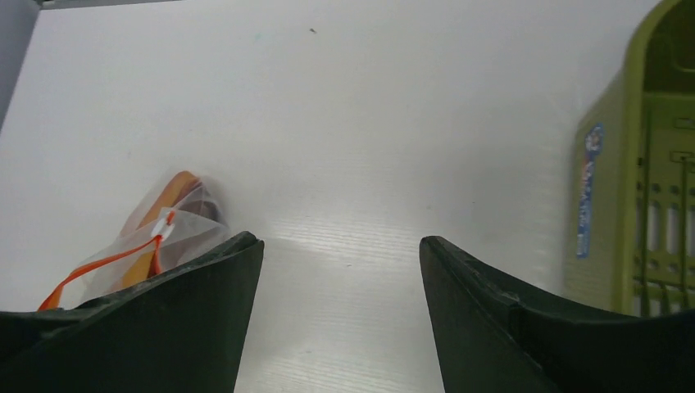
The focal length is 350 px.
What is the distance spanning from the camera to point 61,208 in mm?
529

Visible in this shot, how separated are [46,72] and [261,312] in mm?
570

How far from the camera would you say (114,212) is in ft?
1.67

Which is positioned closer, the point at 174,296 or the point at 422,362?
the point at 174,296

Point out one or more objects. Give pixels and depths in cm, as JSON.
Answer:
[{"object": "bag", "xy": [168, 233], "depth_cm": 37.9}]

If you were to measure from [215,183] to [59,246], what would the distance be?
26.1cm

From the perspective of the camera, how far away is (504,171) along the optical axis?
0.41 m

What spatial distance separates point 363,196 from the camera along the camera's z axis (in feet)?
1.44

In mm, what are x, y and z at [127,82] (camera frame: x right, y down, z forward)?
(-346, -180, 558)

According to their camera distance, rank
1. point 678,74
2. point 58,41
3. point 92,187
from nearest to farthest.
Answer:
point 678,74 → point 92,187 → point 58,41

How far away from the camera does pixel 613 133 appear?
0.26 metres

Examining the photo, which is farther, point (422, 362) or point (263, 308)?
point (263, 308)

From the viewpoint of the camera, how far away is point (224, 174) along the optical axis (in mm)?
484

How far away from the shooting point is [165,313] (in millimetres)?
71

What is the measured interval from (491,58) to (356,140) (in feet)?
0.65

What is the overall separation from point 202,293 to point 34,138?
686mm

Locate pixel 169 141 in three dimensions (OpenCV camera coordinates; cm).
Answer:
(-25.7, -7.9, 51.5)

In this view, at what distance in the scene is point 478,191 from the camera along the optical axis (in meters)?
0.41
